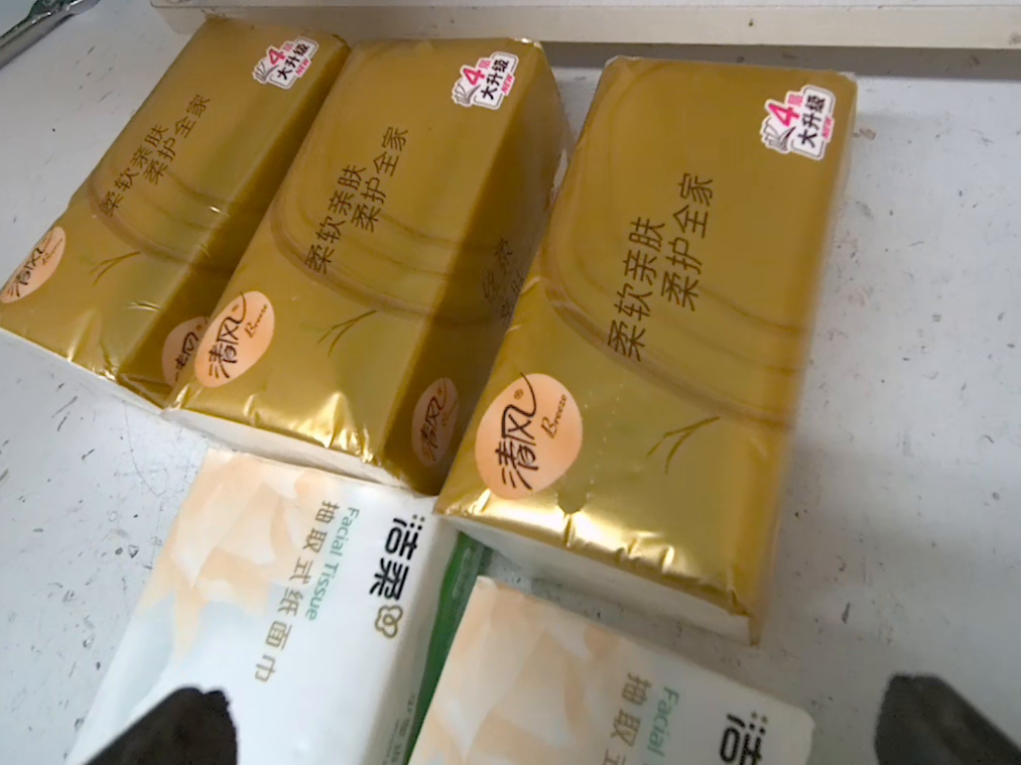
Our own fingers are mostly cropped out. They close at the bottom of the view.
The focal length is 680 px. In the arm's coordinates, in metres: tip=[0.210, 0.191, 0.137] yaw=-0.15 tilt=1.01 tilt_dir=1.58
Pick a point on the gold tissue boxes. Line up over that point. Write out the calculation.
Gold tissue boxes: at (373, 255)
Where the gripper would land: (621, 744)
Gap right in the picture ≈ -0.069 m
Gap up in the picture ≈ 0.128 m
Picture right, in the arm's axes = (cos(yaw), sin(yaw)) = (cos(-0.15), sin(-0.15)) = (0.989, -0.149)
Picture up, in the arm's axes = (-sin(yaw), cos(yaw)) = (0.149, 0.989)
Move = gap right * picture right + gap up * picture up = -0.069 * (0.989, -0.149) + 0.128 * (0.149, 0.989) = (-0.049, 0.137) m
Target = tip + move = (0.210, 0.191) + (-0.049, 0.137) = (0.161, 0.328) m
Distance to move = sqrt((-0.049)^2 + 0.137^2) = 0.145 m
Lined up already (within 0.02 m)? 0.145 >= 0.02, so no
